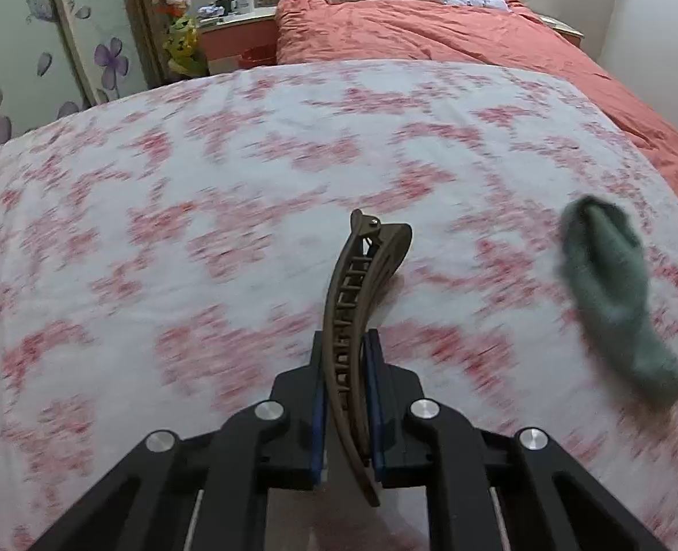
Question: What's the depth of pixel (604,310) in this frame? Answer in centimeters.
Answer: 12.1 cm

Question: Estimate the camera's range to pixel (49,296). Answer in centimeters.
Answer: 14.9 cm

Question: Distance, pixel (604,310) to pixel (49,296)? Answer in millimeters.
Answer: 278 mm

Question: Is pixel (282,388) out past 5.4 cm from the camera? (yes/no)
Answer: yes

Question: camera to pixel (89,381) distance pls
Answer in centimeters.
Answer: 12.3 cm

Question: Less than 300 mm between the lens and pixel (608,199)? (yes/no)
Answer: yes

